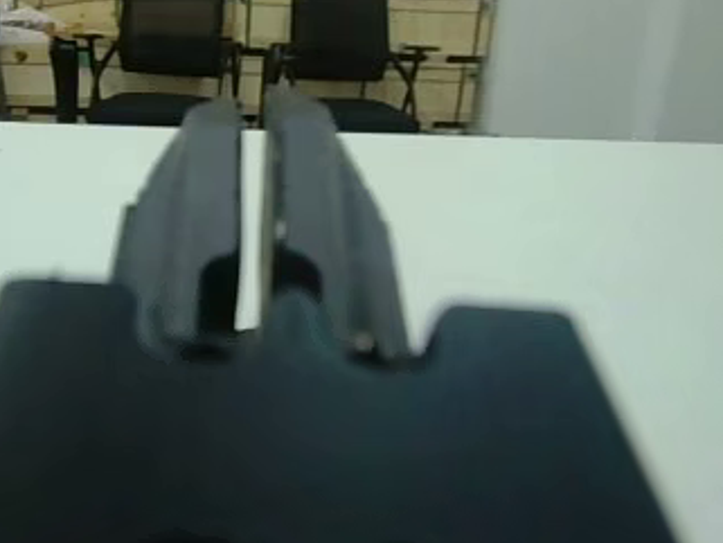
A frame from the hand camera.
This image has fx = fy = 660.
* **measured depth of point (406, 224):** 41 cm.
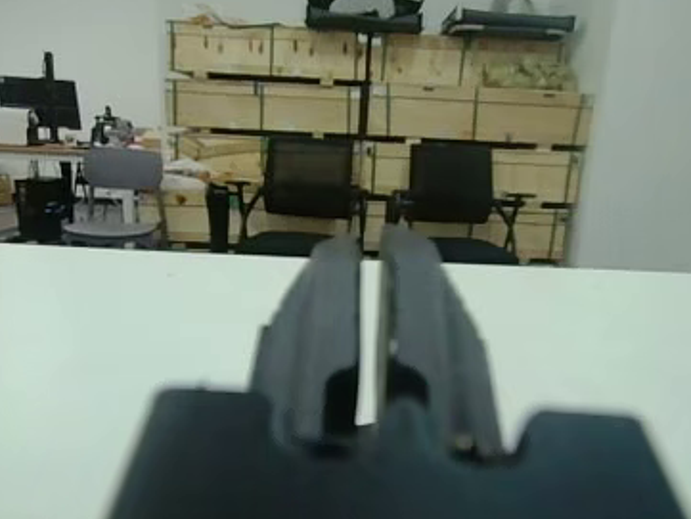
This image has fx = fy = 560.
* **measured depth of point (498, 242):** 253 cm.
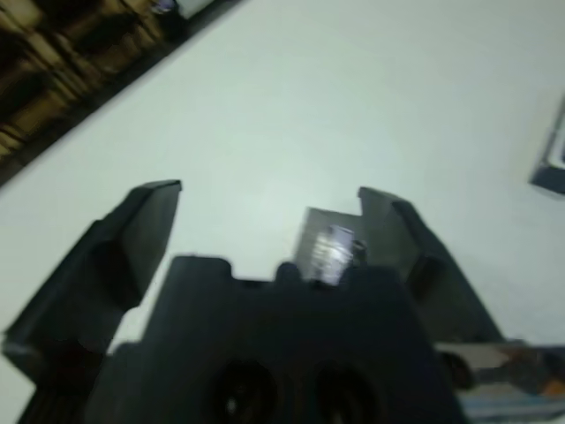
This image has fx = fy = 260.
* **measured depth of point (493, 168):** 22 cm.
